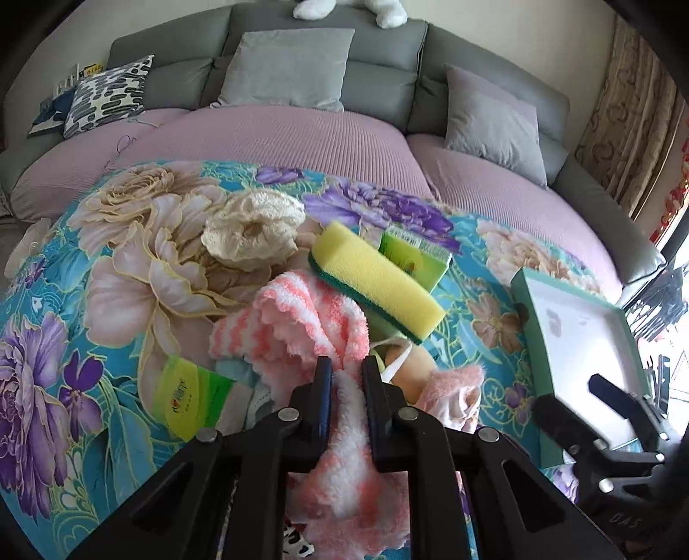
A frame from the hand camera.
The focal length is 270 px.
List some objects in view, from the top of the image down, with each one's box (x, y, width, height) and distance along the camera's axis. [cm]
- gray pillow: [445, 65, 102, 122], 59.0 cm
- cream scrunchie: [201, 189, 105, 82], 22.5 cm
- yellow green sponge: [309, 222, 136, 122], 15.0 cm
- green tissue pack: [379, 226, 73, 66], 22.3 cm
- green tissue pack: [152, 357, 101, 84], 12.2 cm

